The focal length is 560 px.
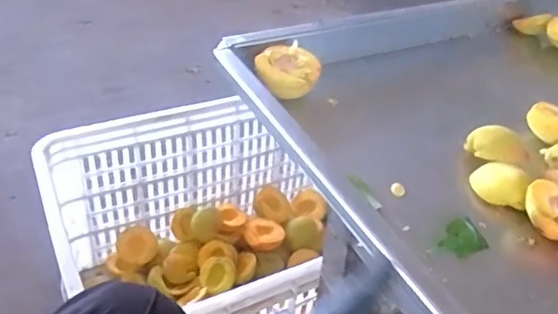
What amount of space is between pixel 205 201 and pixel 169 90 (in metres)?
0.532

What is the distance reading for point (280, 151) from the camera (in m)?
0.966

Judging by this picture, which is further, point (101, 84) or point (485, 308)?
point (101, 84)

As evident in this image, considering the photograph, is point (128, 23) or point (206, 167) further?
point (128, 23)

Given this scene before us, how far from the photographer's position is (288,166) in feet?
3.288

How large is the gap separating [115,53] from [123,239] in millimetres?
699

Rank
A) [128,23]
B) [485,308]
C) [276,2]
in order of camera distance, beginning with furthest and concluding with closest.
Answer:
[276,2] → [128,23] → [485,308]

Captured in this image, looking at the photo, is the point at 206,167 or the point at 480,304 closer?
the point at 480,304

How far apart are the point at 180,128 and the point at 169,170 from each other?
0.253 feet

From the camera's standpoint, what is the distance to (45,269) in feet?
3.254

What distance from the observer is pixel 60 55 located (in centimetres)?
141.8

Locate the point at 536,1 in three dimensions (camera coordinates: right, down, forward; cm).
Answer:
(41.6, -25.0, 88.9)

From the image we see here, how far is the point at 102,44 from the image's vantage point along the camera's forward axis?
1463 mm

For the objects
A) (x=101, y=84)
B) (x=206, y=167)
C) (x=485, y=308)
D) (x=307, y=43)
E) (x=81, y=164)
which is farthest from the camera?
(x=101, y=84)

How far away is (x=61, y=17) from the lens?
149.3cm

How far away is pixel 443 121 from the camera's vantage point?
0.638 metres

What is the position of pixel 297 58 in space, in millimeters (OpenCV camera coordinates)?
(21, -114, 648)

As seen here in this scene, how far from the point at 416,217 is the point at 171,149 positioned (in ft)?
1.475

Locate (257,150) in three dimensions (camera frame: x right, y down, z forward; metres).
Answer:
(-0.036, -0.011, 0.946)

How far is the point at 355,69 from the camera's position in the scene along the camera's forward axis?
750 millimetres

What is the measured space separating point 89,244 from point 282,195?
326mm

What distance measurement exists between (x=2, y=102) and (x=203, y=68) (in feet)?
1.571

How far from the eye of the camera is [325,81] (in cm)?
73.3
